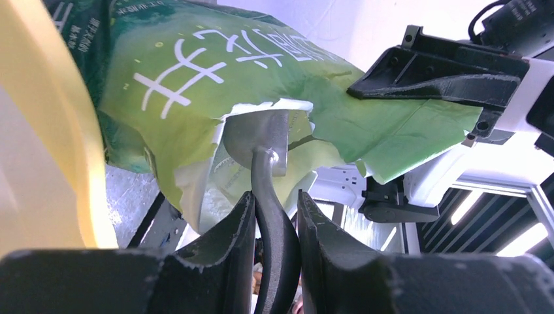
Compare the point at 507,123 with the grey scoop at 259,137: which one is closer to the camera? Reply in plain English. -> Between the point at 507,123 and the grey scoop at 259,137, the one closer to the camera is the grey scoop at 259,137.
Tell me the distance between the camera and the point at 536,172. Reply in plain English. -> Measured from the camera, the point at 536,172 is 81.9 cm away.
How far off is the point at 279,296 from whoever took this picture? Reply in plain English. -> The z-distance from the camera to the point at 279,296 is 10.1 cm.
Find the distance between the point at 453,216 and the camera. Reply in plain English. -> From the look of it, the point at 453,216 is 343.1 cm from the camera.
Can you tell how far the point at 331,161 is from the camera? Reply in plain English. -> Seen from the camera, the point at 331,161 lies at a depth of 18.3 cm.
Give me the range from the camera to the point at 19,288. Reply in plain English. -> The range from the camera to the point at 19,288 is 3.1 cm.
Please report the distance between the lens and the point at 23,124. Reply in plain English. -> Along the camera's viewing axis, the point at 23,124 is 15.7 cm out.
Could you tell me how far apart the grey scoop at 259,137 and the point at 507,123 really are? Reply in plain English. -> The vector from the grey scoop at 259,137 to the point at 507,123 has a length of 22.7 cm.
